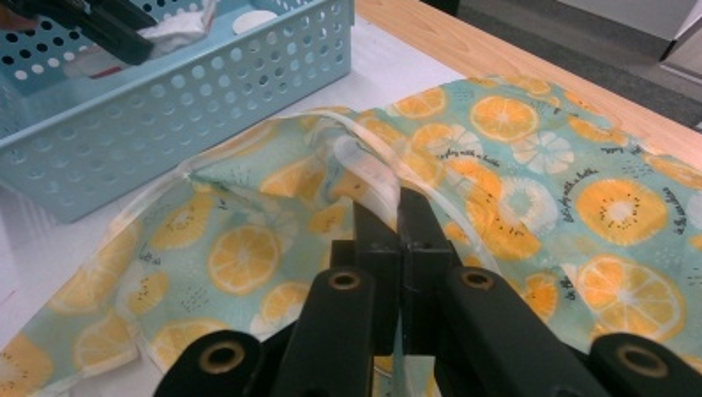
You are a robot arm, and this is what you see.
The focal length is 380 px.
The camera is separated from the orange-print fabric bag near 544,189 by 25.7 centimetres.
The range from the camera to pixel 57,286 is 25.0 centimetres.
Relative to the camera, the blue perforated plastic basket near 198,92 sits at a depth of 27.0 centimetres.
From the look of it, pixel 74,25 is 25.0 centimetres from the camera.
As the crow flies, the orange-print fabric bag near 544,189 to the blue perforated plastic basket near 198,92 is 24.8 centimetres.
From the viewpoint of this photo, pixel 669,172 is 24.9 centimetres away.
Between pixel 219,104 and pixel 392,237, the one closer to the camera is pixel 392,237.
